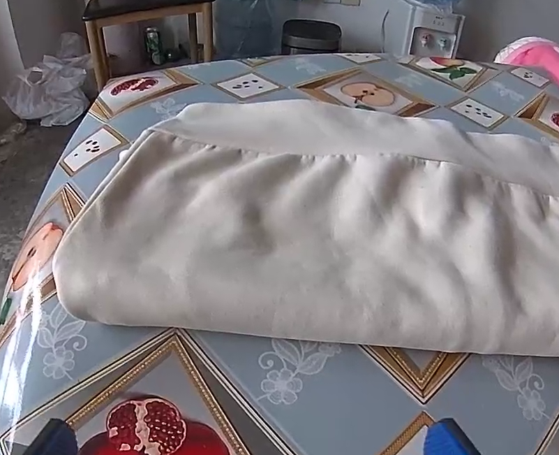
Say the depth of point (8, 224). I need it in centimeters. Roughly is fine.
100 cm, roughly.
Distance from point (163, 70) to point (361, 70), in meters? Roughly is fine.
It comes to 0.27 m.
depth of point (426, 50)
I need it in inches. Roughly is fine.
It's about 67 in away.
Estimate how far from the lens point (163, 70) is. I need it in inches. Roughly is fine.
Maybe 22 in.
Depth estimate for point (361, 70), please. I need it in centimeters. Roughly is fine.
Around 58 cm.
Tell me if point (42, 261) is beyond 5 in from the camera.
Yes
